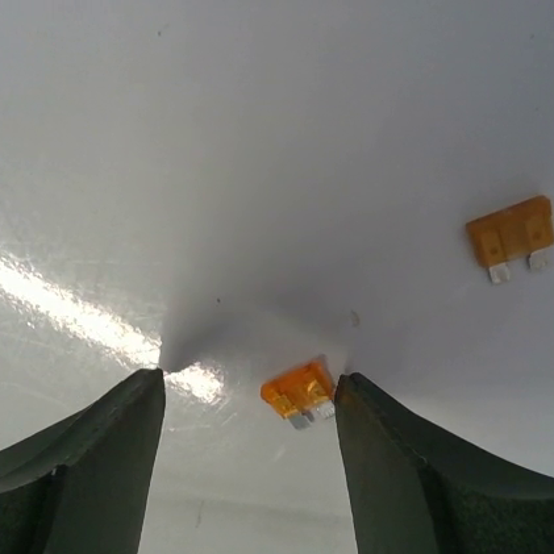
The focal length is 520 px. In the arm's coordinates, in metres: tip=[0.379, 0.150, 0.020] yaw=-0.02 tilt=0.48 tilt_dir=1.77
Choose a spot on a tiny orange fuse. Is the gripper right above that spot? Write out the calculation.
Tiny orange fuse: pixel (300, 394)
Spot straight below the gripper: (242, 371)
Offset right in the image ≈ 0.018 m
Offset up in the image ≈ -0.006 m
Image right, in the arm's axes = (cos(yaw), sin(yaw)) = (cos(-0.02), sin(-0.02)) = (1.000, -0.020)
Image up, in the arm's axes = (-sin(yaw), cos(yaw)) = (0.020, 1.000)
Move = offset right × image right + offset up × image up = 0.018 × (1.000, -0.020) + (-0.006) × (0.020, 1.000) = (0.018, -0.006) m
Goal = tip + move = (0.379, 0.150) + (0.018, -0.006) = (0.397, 0.144) m
Length of the move = √(0.018² + (-0.006)²) = 0.019 m
Lined up (within 0.02 m)? 0.019 < 0.02, so yes
